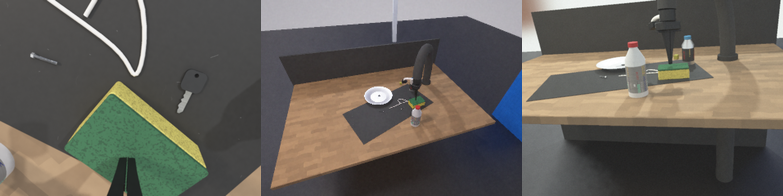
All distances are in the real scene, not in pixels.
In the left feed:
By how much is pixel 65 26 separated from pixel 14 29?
0.05 metres

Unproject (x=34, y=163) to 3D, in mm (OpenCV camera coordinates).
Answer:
(-124, 85, 233)

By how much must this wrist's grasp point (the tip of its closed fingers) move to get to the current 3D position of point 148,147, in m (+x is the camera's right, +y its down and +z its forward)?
(0.018, -0.010, 0.002)

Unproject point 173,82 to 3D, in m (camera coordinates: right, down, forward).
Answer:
(0.041, -0.014, 0.172)

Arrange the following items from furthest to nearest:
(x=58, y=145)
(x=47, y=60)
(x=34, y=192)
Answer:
(x=34, y=192), (x=58, y=145), (x=47, y=60)

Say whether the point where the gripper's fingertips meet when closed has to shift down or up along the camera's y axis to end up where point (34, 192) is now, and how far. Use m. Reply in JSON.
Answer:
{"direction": "down", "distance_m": 0.080}

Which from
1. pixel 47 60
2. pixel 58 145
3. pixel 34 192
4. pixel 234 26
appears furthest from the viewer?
pixel 34 192

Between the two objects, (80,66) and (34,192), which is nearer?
(80,66)

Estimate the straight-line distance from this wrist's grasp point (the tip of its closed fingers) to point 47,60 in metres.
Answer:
0.12

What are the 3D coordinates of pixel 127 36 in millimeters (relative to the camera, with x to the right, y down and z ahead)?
(-2, -54, 161)

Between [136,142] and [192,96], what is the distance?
0.234ft

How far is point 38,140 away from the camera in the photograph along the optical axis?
21.8 centimetres

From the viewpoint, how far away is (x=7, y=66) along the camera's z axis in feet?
0.60

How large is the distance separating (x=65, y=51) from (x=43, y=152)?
133mm

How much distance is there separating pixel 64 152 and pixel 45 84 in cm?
8.6

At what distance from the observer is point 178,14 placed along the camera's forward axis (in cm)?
15.0

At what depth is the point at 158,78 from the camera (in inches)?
6.78

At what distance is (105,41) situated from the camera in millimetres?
160

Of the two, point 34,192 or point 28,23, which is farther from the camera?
point 34,192

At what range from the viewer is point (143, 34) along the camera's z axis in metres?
0.15

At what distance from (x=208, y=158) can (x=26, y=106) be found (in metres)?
0.21

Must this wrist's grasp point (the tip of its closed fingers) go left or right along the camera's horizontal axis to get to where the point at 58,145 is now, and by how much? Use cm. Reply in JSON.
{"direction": "left", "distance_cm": 8.4}

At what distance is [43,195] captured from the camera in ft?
0.83

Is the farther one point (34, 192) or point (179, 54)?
point (34, 192)

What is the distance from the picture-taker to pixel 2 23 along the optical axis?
168mm

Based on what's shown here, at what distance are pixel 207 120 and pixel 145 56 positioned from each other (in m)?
0.09

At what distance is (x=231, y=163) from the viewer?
0.654ft
